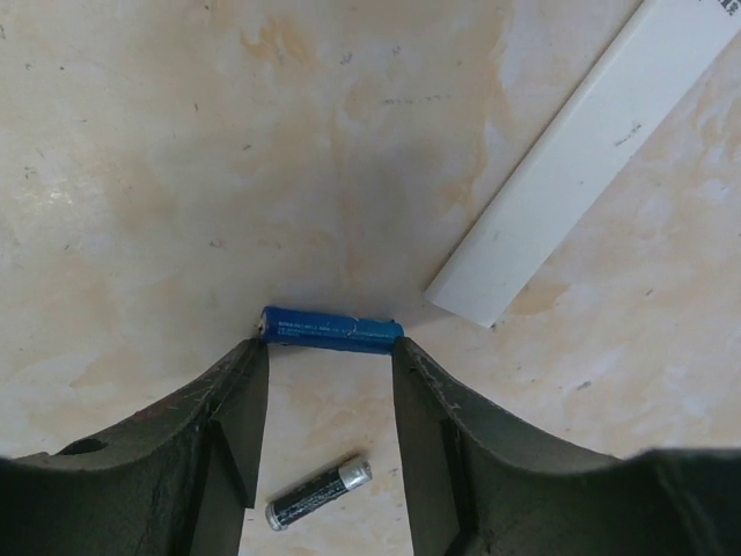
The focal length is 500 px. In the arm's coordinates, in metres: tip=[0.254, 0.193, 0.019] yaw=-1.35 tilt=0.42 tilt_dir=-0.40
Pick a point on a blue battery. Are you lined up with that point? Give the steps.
Blue battery: pixel (292, 327)
Going straight down, the gripper lands at: (325, 350)
Error right in the image: about -0.009 m
Error up in the image: about 0.009 m
Image right, in the arm's axes = (cos(yaw), sin(yaw)) = (cos(-1.35), sin(-1.35)) = (0.219, -0.976)
Image up, in the arm's axes = (-sin(yaw), cos(yaw)) = (0.976, 0.219)
Move = error right * image right + error up * image up = -0.009 * (0.219, -0.976) + 0.009 * (0.976, 0.219) = (0.007, 0.011) m
Target = tip + move = (0.254, 0.193) + (0.007, 0.011) = (0.261, 0.204) m
Distance to move = sqrt(0.007^2 + 0.011^2) = 0.013 m
Lined up (within 0.02 m)? 0.013 < 0.02, so yes
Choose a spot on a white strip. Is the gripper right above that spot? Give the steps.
White strip: pixel (676, 34)
Going straight down, the gripper lands at: (325, 350)
Error right in the image: about 0.094 m
Error up in the image: about 0.085 m
Image right, in the arm's axes = (cos(yaw), sin(yaw)) = (cos(-1.35), sin(-1.35)) = (0.219, -0.976)
Image up, in the arm's axes = (-sin(yaw), cos(yaw)) = (0.976, 0.219)
Move = error right * image right + error up * image up = 0.094 * (0.219, -0.976) + 0.085 * (0.976, 0.219) = (0.104, -0.073) m
Target = tip + move = (0.254, 0.193) + (0.104, -0.073) = (0.358, 0.120) m
Distance to move = sqrt(0.104^2 + (-0.073)^2) = 0.127 m
Lined up (within 0.02 m)? 0.127 >= 0.02, so no
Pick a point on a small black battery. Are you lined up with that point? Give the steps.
Small black battery: pixel (346, 475)
Going straight down, the gripper lands at: (325, 350)
Error right in the image: about 0.009 m
Error up in the image: about -0.060 m
Image right, in the arm's axes = (cos(yaw), sin(yaw)) = (cos(-1.35), sin(-1.35)) = (0.219, -0.976)
Image up, in the arm's axes = (-sin(yaw), cos(yaw)) = (0.976, 0.219)
Move = error right * image right + error up * image up = 0.009 * (0.219, -0.976) + (-0.060) * (0.976, 0.219) = (-0.057, -0.022) m
Target = tip + move = (0.254, 0.193) + (-0.057, -0.022) = (0.197, 0.171) m
Distance to move = sqrt((-0.057)^2 + (-0.022)^2) = 0.061 m
Lined up (within 0.02 m)? 0.061 >= 0.02, so no
